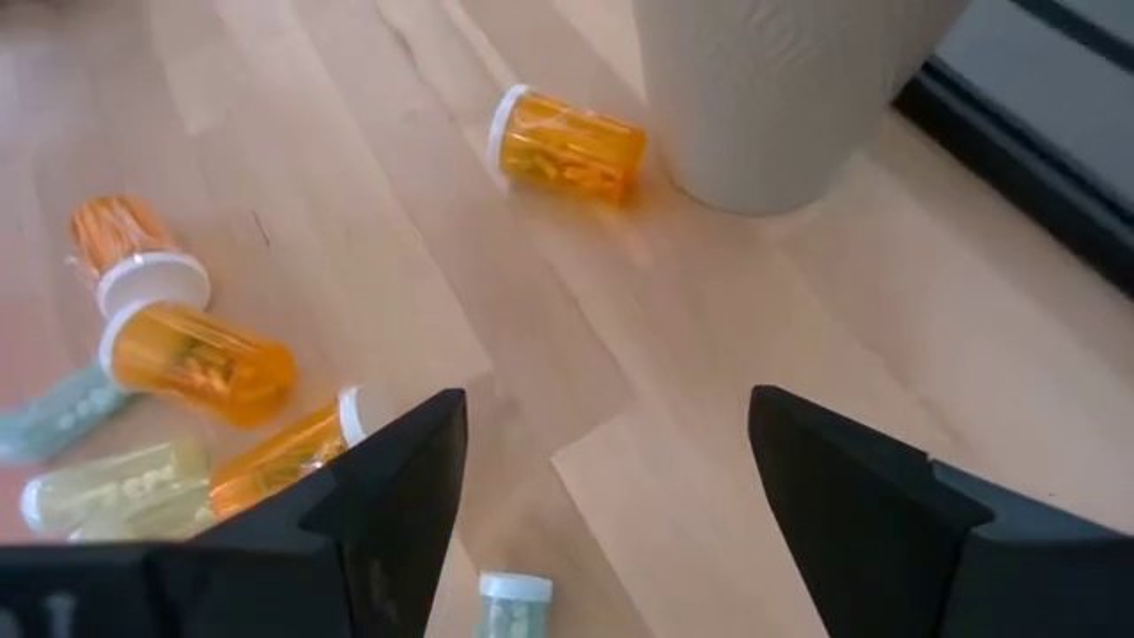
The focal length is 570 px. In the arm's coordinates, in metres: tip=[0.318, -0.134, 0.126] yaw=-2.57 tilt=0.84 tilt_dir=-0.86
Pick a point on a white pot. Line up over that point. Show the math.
White pot: at (776, 73)
Spot straight below the gripper: (648, 514)
Gap right in the picture ≈ 0.053 m
Gap up in the picture ≈ 0.124 m
Picture right, in the arm's axes = (cos(yaw), sin(yaw)) = (cos(-2.57), sin(-2.57)) = (-0.841, -0.541)
Picture up, in the arm's axes = (-sin(yaw), cos(yaw)) = (0.541, -0.841)
Move = gap right × picture right + gap up × picture up = 0.053 × (-0.841, -0.541) + 0.124 × (0.541, -0.841) = (0.023, -0.133) m
New position = tip + move = (0.318, -0.134) + (0.023, -0.133) = (0.341, -0.267) m
Distance to move = √(0.023² + (-0.133)²) = 0.135 m
Lined up before the move (within 0.02 m)? 0.135 ≥ 0.02, so no
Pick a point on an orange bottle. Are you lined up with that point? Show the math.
Orange bottle: at (170, 353)
Spot straight below the gripper: (648, 514)
Gap right in the picture ≈ -0.200 m
Gap up in the picture ≈ 0.063 m
Picture right, in the arm's axes = (cos(yaw), sin(yaw)) = (cos(-2.57), sin(-2.57)) = (-0.841, -0.541)
Picture up, in the arm's axes = (-sin(yaw), cos(yaw)) = (0.541, -0.841)
Move = gap right × picture right + gap up × picture up = -0.200 × (-0.841, -0.541) + 0.063 × (0.541, -0.841) = (0.202, 0.055) m
New position = tip + move = (0.318, -0.134) + (0.202, 0.055) = (0.520, -0.079) m
Distance to move = √(0.202² + 0.055²) = 0.209 m
Lined up (within 0.02 m)? 0.209 ≥ 0.02, so no
